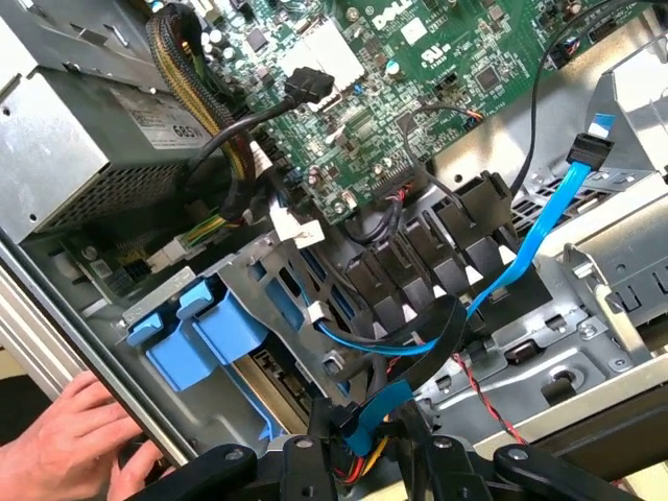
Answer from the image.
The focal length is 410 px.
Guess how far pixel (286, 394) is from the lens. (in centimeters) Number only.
19.7
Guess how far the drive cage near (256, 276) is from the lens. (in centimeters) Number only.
21.3
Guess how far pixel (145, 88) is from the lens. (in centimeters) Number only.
22.6
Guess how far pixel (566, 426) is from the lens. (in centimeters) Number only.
16.5
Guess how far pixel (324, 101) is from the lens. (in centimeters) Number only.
28.2
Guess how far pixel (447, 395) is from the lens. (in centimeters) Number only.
23.1
